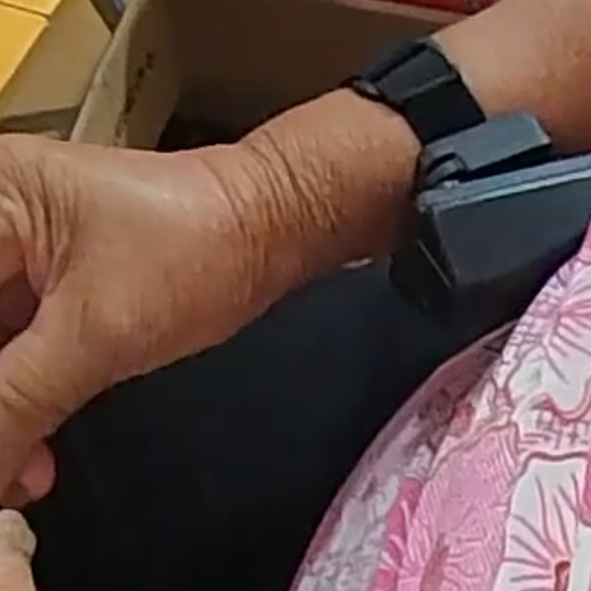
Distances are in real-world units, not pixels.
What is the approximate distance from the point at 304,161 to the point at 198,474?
0.220 metres

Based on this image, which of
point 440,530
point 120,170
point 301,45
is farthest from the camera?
point 301,45

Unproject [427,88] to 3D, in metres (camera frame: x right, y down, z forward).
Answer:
(0.037, -0.058, 0.301)

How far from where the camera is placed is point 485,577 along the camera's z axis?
0.739 ft

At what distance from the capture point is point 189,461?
47.3cm

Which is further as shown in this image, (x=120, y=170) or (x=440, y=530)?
(x=120, y=170)

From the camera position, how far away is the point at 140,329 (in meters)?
0.267

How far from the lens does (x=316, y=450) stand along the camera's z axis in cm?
48.6

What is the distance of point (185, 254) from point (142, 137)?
824mm

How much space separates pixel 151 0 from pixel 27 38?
18.92 inches

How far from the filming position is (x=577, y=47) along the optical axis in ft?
0.995

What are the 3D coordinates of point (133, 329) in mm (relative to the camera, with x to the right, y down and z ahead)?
(-40, 8, 265)

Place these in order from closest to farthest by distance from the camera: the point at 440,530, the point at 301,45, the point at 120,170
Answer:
1. the point at 440,530
2. the point at 120,170
3. the point at 301,45

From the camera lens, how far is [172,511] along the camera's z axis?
0.469 metres

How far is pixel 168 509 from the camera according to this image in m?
0.469

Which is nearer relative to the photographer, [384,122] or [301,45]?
[384,122]

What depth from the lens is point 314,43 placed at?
99.2 centimetres

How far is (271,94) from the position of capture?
3.424 feet

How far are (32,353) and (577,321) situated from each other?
0.131 metres

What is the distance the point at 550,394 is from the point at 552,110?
0.102m

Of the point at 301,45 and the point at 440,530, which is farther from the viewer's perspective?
the point at 301,45

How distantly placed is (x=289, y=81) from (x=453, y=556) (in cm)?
83.0

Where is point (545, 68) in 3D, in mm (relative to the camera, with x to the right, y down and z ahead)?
(70, -64, 305)
